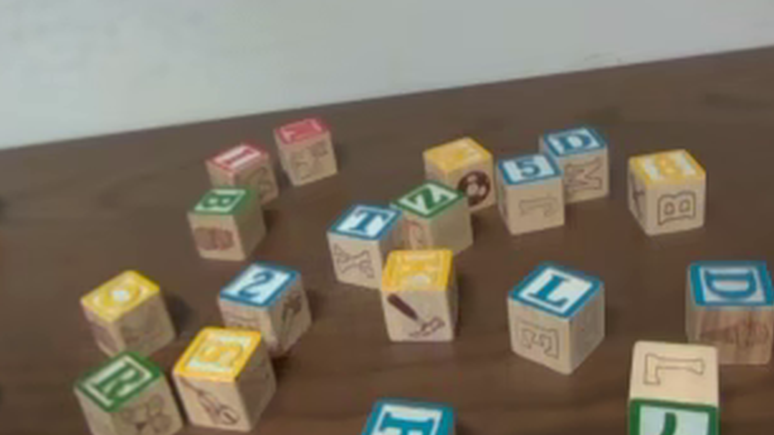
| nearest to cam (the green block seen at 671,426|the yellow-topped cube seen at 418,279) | green block |
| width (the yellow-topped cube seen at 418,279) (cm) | 3 |
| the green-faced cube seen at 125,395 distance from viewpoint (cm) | 33 |
